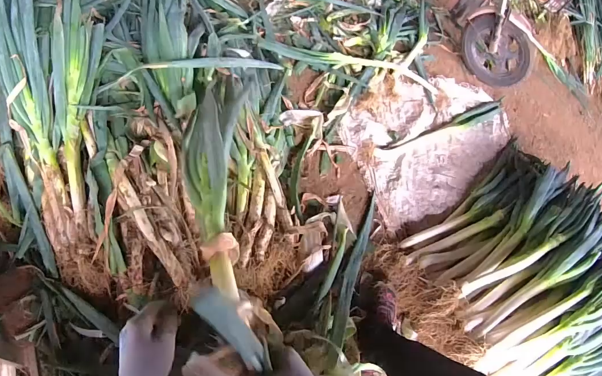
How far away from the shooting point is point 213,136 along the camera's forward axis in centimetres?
60.9

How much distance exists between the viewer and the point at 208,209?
19.69 inches

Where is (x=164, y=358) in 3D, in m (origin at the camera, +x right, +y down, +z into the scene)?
(-0.143, 0.184, 0.328)

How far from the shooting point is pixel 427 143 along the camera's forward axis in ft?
4.02

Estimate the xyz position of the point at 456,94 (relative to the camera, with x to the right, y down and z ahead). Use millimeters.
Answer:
(705, -423, 1435)

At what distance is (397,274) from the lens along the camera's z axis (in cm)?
87.7

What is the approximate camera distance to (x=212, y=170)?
1.763 ft

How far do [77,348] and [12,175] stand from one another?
46.2 cm

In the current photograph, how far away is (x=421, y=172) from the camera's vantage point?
114.7 cm

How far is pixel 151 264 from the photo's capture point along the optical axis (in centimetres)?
66.3

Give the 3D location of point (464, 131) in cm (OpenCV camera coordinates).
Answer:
(69.3, -24.9, 135.7)

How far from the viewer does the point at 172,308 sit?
0.39 m

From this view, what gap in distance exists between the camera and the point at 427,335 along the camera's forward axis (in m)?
0.76

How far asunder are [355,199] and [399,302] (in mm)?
312
